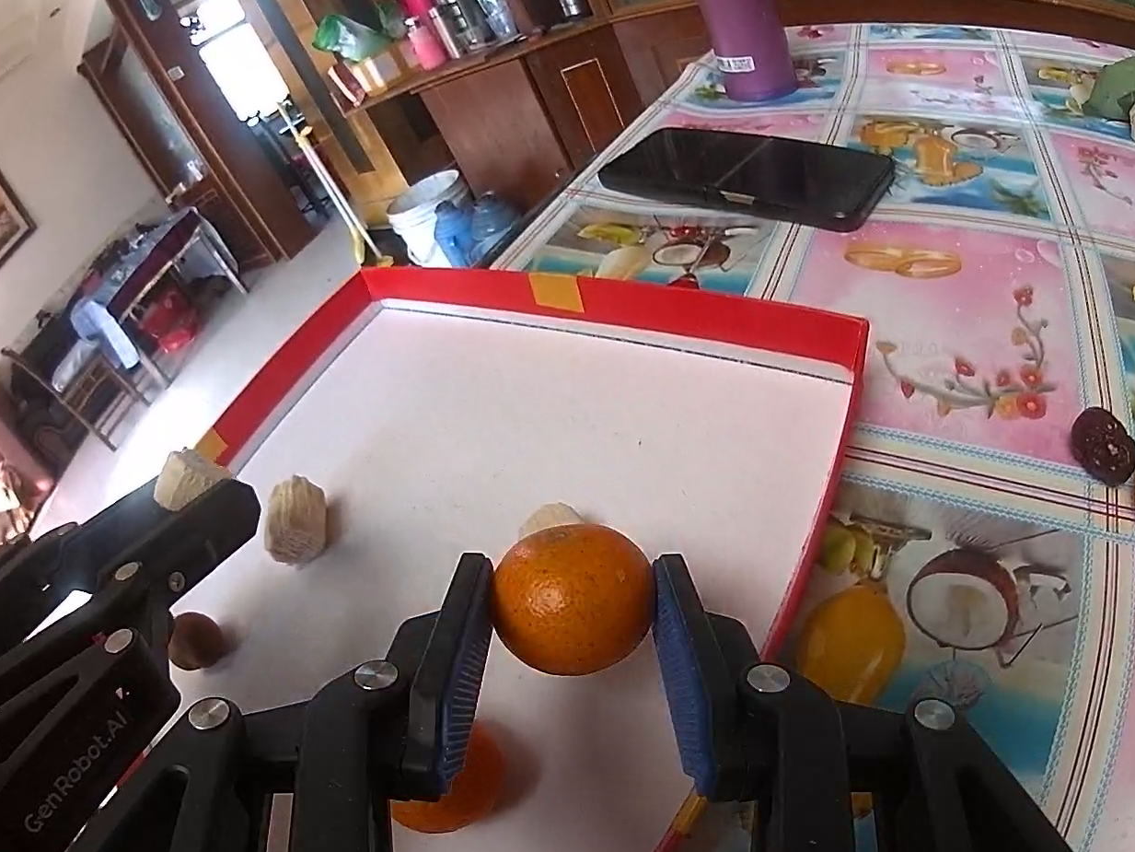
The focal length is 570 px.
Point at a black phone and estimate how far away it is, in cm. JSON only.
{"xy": [746, 175], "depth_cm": 27.1}
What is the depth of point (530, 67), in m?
1.211
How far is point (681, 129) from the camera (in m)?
0.336
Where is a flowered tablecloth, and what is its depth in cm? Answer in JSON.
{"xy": [1013, 270], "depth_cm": 17.6}
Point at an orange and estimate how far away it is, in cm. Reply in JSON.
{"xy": [573, 612], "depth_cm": 10.2}
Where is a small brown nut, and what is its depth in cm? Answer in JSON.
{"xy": [200, 640], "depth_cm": 17.1}
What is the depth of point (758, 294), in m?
0.225
